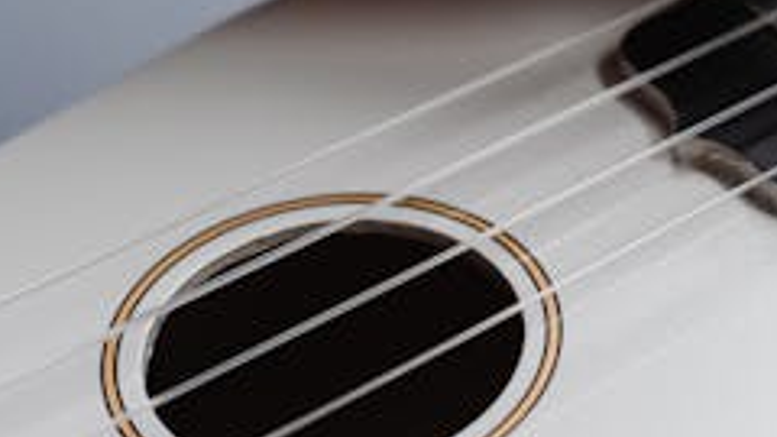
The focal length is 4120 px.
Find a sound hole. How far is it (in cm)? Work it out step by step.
Pixel: (338, 351)
Edge pixels: (147, 390), (519, 315)
Apparent size = √((519 - 147)² + (390 - 315)²) = 379 px
True size ≈ 4.7 cm
Depth = focal length × true size / apparent size = 4120 × 4.7 / 379 = 51.1 cm
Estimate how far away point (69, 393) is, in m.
0.480
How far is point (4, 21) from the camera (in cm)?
61.1
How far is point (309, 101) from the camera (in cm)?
52.0
